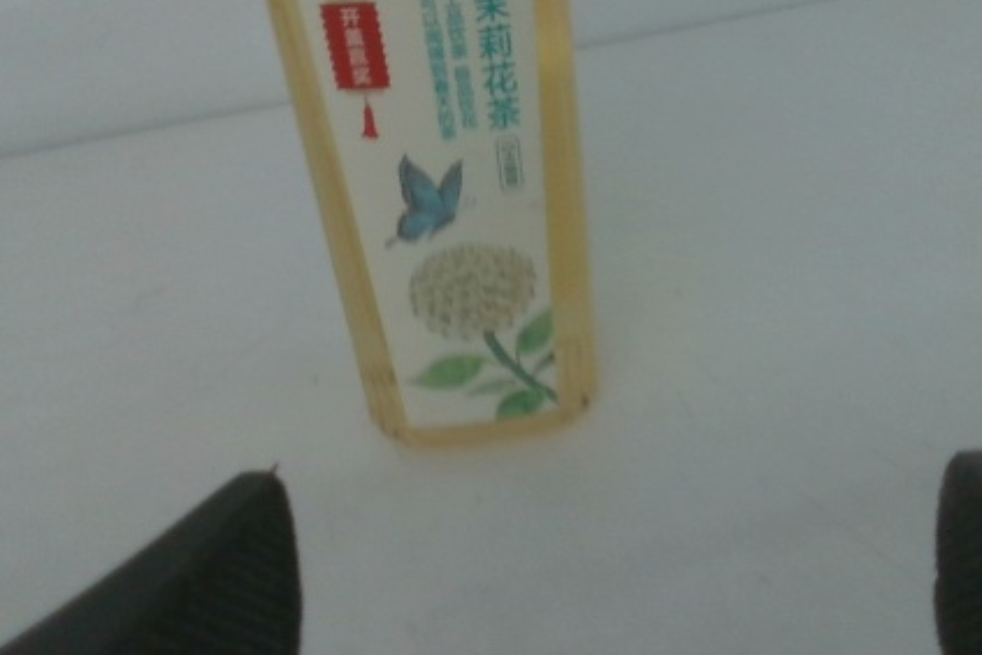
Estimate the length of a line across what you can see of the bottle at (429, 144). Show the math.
True size ≈ 5.6 cm
Edges: (308, 155), (576, 132)
Size in pixels = sqrt((576 - 308)^2 + (155 - 132)^2) = 269 px
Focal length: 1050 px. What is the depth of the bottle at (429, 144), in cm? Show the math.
Depth = focal length * true size / size in pixels = 1050 * 5.6 / 269 = 21.9 cm
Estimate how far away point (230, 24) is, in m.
0.403
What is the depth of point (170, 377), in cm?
29.3
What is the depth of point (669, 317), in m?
0.301
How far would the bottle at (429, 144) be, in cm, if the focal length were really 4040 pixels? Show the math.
Depth = focal length * true size / size in pixels = 4040 * 5.6 / 269 = 84.1 cm
